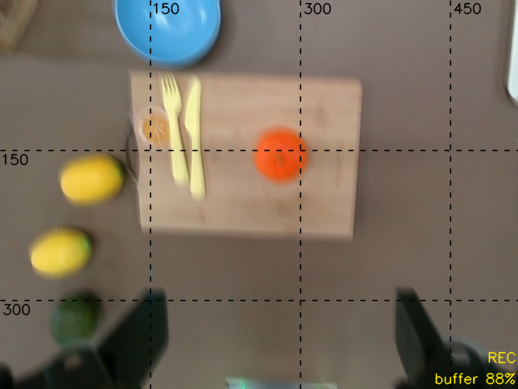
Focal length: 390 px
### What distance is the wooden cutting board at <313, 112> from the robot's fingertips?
roughly 41.5 centimetres

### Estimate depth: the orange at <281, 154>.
roughly 51.7 centimetres

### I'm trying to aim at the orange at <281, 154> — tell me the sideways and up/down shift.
2.3 centimetres left, 2.8 centimetres up

